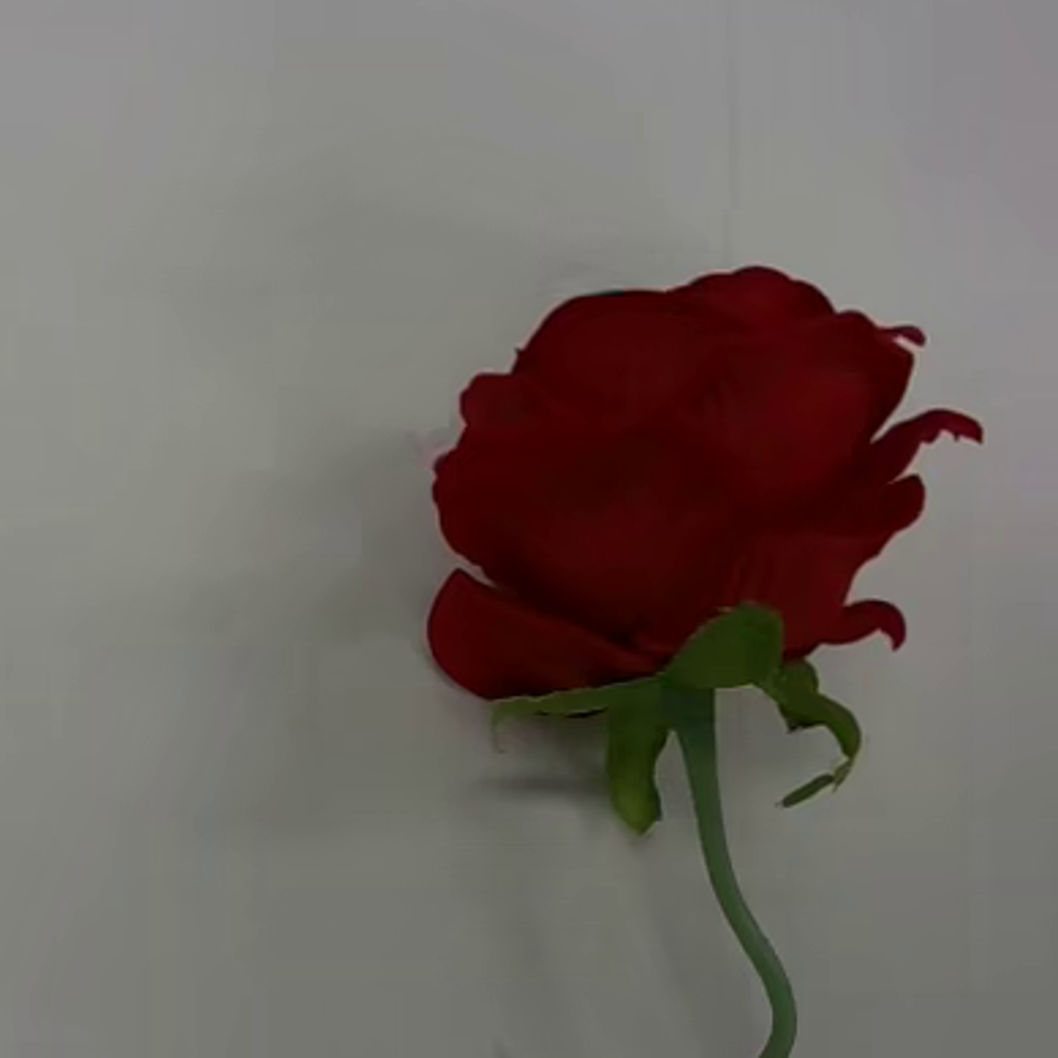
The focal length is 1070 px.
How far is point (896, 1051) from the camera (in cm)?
22.7
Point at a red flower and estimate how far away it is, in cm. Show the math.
Position in the image: (616, 485)
Edge pixels: (671, 291), (716, 614)
Apparent span = sqrt((716 - 671)^2 + (614 - 291)^2) = 326 px
Actual span ≈ 5.0 cm
Depth = focal length * actual span / apparent span = 1070 * 5.0 / 326 = 16.4 cm
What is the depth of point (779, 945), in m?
0.223
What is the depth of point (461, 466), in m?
0.178
